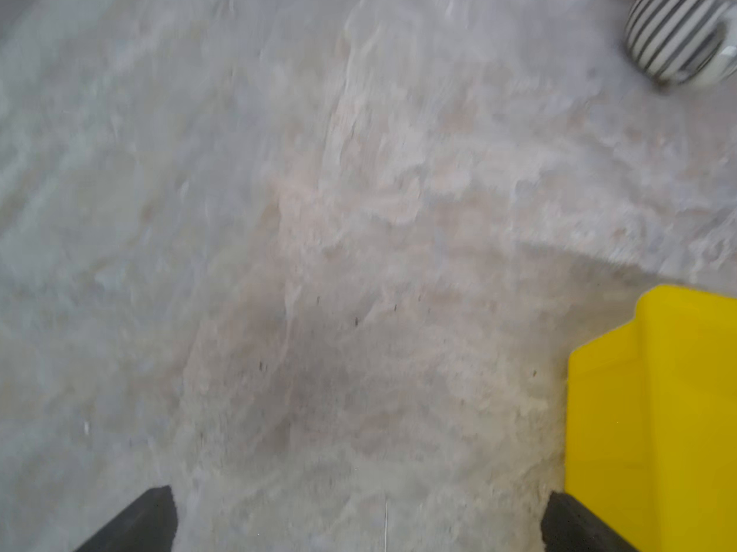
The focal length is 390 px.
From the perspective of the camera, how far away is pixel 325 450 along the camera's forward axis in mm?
200

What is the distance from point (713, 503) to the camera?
20.6 cm

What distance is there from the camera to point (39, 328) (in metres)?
0.20

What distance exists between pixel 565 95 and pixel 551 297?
16.8cm

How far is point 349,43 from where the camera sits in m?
0.30

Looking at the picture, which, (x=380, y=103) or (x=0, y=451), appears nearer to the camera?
(x=0, y=451)

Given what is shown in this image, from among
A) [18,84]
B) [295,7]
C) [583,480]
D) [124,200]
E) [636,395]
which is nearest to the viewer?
[636,395]

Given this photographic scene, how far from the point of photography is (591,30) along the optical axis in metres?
0.35

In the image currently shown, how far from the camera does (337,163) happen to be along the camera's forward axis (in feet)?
0.86

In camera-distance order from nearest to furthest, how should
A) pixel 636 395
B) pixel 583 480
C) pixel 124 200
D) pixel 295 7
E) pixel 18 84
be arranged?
1. pixel 636 395
2. pixel 583 480
3. pixel 124 200
4. pixel 18 84
5. pixel 295 7

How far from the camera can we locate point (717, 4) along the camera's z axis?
0.849ft

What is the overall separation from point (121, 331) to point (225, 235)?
0.07 meters

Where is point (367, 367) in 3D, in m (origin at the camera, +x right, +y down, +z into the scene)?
(0.000, 0.047, 0.216)

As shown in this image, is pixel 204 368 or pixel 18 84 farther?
pixel 18 84

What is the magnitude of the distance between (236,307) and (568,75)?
0.31 m

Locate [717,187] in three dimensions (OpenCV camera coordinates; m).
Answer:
(0.263, -0.063, 0.293)

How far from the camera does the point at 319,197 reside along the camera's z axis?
0.25 metres

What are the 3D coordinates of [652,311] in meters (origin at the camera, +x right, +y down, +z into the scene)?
(0.126, 0.014, 0.174)

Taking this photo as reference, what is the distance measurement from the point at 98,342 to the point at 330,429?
0.13 m

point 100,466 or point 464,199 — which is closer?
point 100,466

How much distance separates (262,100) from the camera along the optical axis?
10.81 inches

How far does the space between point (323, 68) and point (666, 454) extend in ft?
0.96

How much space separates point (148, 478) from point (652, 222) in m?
0.34
